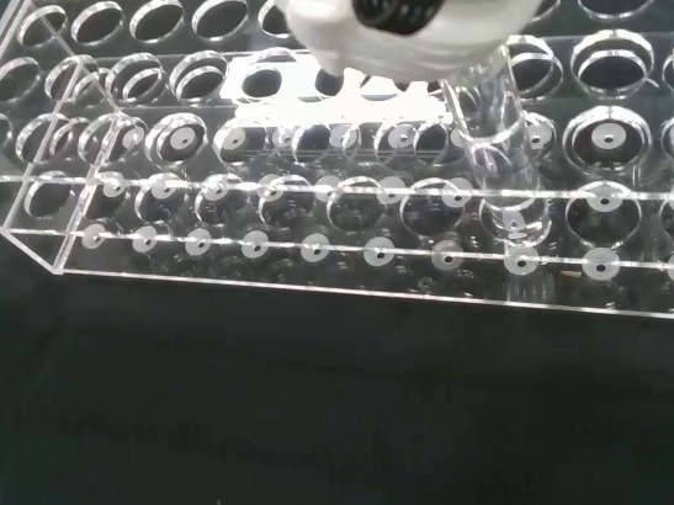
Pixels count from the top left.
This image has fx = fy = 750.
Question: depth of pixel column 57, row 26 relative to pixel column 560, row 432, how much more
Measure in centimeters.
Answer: 4.0 cm

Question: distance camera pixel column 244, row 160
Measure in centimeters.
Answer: 25.4 cm

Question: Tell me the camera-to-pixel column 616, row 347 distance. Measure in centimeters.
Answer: 22.7 cm

